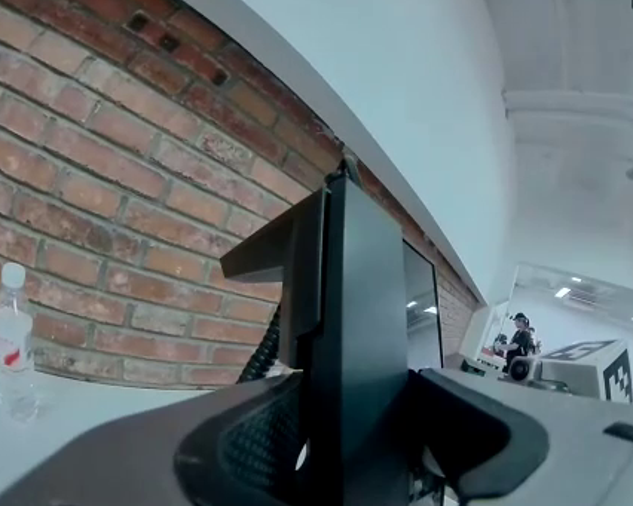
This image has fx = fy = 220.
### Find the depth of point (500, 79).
Approx. 108 cm

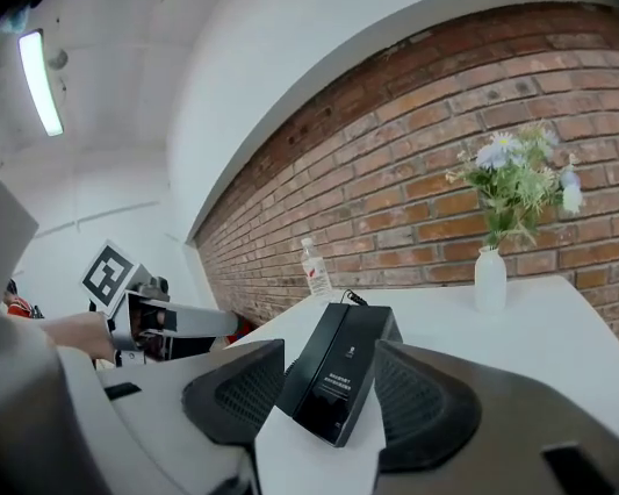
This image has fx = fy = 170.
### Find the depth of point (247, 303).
Approx. 142 cm

